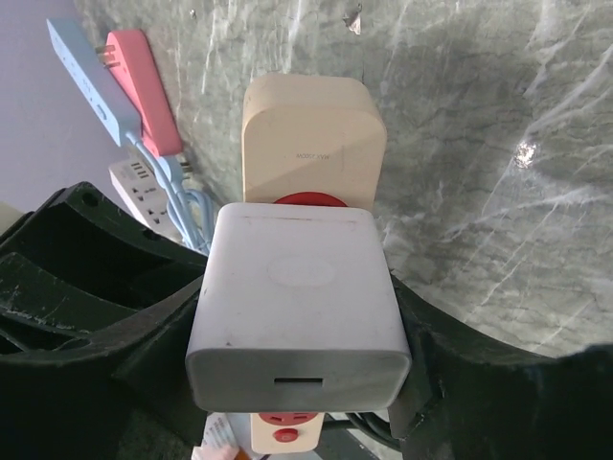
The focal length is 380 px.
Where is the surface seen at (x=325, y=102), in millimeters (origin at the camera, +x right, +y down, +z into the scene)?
(3, -39, 116)

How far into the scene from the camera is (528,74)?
5.88 inches

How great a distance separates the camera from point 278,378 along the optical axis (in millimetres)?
96

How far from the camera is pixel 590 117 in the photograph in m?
0.141

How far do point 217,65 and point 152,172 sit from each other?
0.300 metres

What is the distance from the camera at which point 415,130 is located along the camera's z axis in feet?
0.653

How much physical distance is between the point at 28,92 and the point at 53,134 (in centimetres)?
6.5

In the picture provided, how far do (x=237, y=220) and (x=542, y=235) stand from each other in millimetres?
140

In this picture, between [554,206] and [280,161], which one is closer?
[280,161]

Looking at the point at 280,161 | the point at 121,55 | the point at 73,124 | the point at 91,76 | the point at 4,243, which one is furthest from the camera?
the point at 73,124

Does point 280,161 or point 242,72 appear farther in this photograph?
point 242,72

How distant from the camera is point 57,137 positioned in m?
0.582

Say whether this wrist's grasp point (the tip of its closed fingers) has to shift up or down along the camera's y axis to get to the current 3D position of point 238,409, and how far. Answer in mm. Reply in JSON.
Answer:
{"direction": "down", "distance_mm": 29}

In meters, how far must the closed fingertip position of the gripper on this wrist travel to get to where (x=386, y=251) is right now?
0.120

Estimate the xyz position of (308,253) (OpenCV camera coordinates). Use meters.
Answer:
(-0.002, 0.007, 0.112)

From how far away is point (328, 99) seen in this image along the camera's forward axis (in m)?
0.118

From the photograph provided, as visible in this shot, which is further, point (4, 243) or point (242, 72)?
point (242, 72)

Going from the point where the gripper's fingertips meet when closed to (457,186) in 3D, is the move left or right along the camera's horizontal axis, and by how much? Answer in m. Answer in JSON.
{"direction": "right", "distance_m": 0.080}

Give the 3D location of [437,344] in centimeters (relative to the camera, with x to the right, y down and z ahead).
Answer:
(2.5, 2.4, 7.7)

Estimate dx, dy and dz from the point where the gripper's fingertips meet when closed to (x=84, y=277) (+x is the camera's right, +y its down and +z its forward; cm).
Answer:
(-10.3, 0.5, 2.7)

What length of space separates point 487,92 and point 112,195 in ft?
2.164

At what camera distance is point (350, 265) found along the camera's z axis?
11.0cm

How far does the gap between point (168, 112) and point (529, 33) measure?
14.58 inches

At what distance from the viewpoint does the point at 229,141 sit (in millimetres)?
350

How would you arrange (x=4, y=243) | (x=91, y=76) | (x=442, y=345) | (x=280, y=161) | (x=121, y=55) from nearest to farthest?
(x=442, y=345) < (x=280, y=161) < (x=4, y=243) < (x=121, y=55) < (x=91, y=76)

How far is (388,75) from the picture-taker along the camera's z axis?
197 millimetres

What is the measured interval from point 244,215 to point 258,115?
3.2 cm
